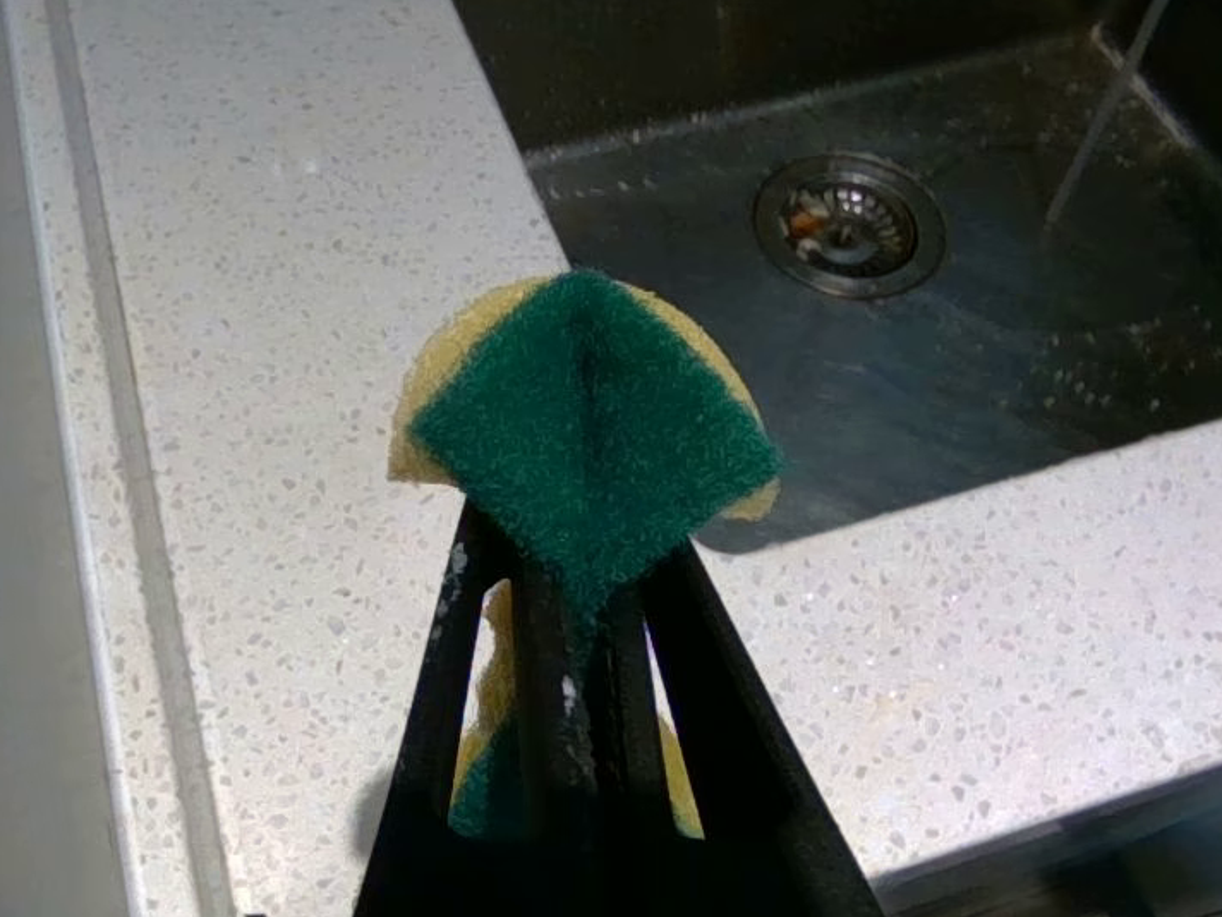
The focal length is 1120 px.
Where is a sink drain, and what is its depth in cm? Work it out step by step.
Position in the image: (852, 232)
Edges: (756, 225), (943, 225)
Apparent span = 943 - 756 = 187 px
True span ≈ 11.7 cm
Distance = focal length · true span / apparent span = 1120 · 11.7 / 187 = 70.1 cm
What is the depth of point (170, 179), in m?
0.418
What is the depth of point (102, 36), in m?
0.452
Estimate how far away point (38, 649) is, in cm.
24.6
